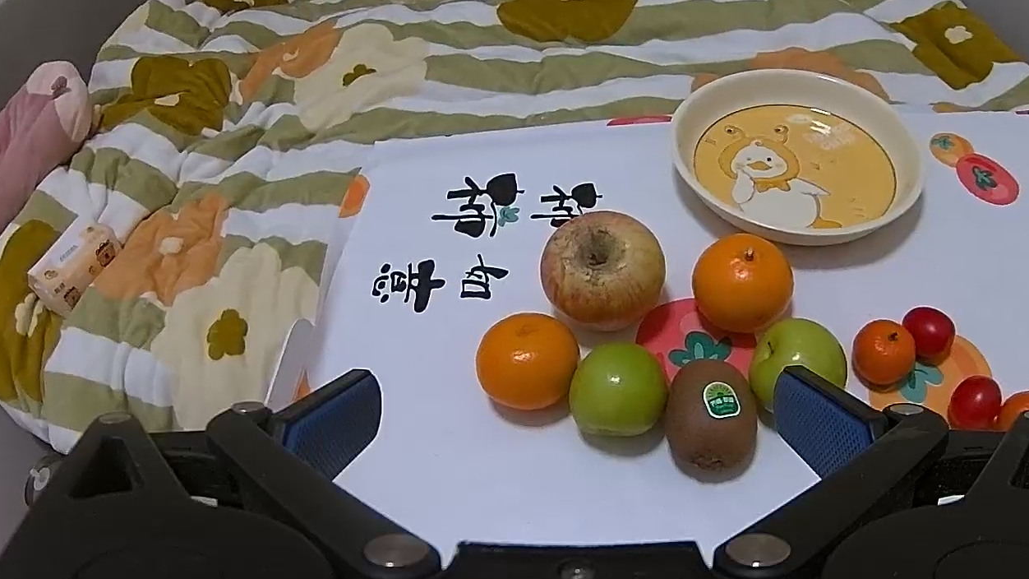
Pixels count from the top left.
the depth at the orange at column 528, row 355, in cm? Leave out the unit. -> 32.6
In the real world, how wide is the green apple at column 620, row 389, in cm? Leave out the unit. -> 5.1
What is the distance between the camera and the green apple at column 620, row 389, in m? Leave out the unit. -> 0.305
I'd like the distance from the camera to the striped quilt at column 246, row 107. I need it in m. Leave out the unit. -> 0.986
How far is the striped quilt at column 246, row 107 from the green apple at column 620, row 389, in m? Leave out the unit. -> 0.976
